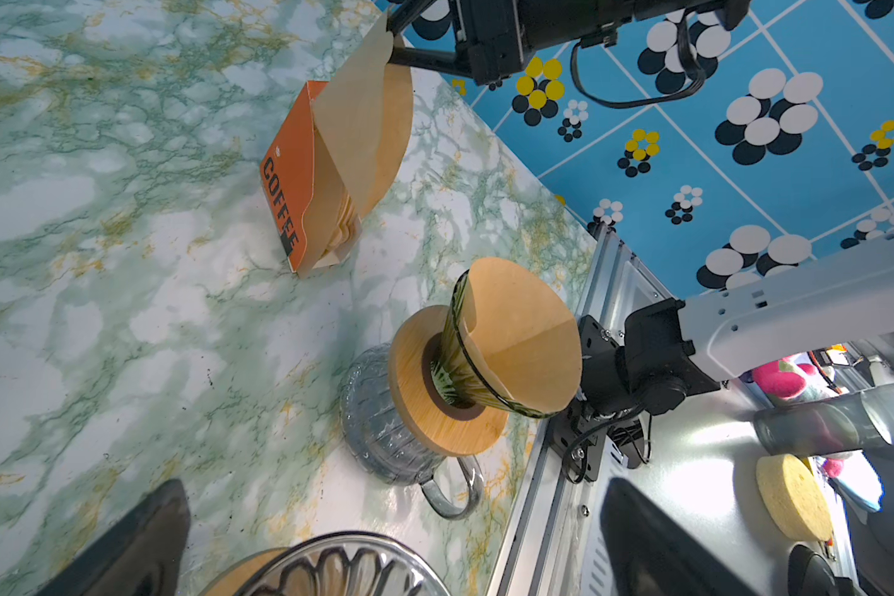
Q1. As viewed from the wrist camera, by how much is the brown paper coffee filter near x=362, y=122 above or below the gripper's line? Measure in centimetres.
A1. Moving 3.3 cm up aligns it.

Q2. Give the straight-line distance between the orange filter box near x=292, y=189 and the tool tip. Measure in centimetres.
A2. roughly 31.2 cm

Q3. How much reach is still needed along the approach axis to get level with the brown paper coffee filter near x=362, y=122? Measure in centimetres.
A3. Estimated 24.3 cm.

Q4. In order to align with the brown paper coffee filter near x=362, y=122, should the arm translate left or right?
A4. From what I can see, left.

